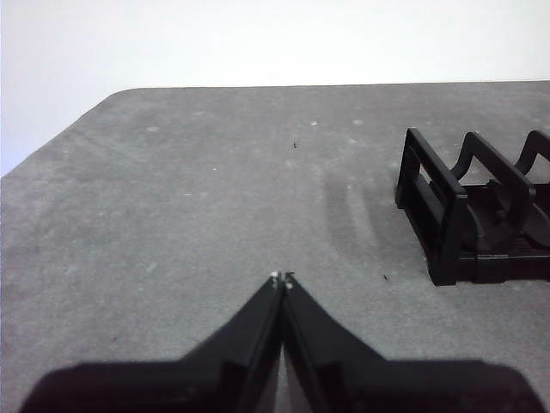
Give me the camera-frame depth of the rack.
10.7 inches from the camera.

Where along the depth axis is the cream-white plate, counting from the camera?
I can't answer that: there isn't a cream-white plate in the photo.

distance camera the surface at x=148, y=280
It's about 12.1 inches away.

